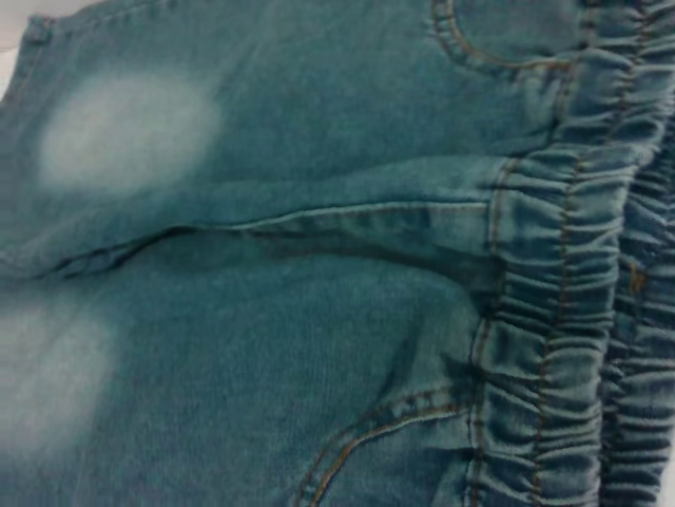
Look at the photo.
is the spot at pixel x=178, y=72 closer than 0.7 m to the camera Yep
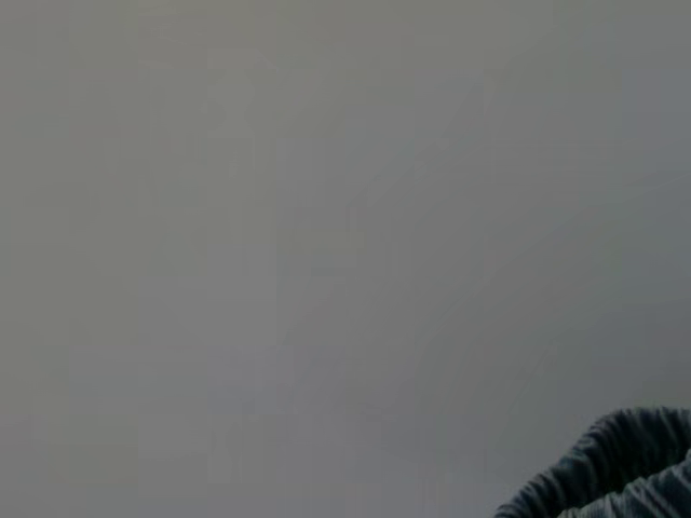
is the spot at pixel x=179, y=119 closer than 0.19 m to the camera Nope
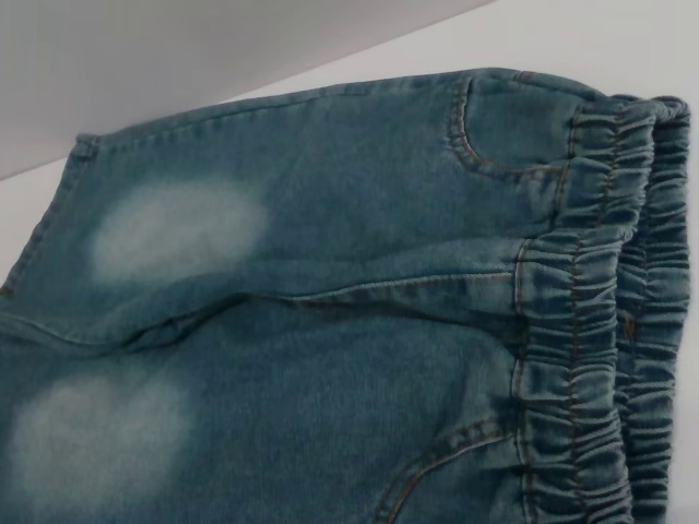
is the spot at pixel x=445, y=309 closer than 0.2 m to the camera Nope
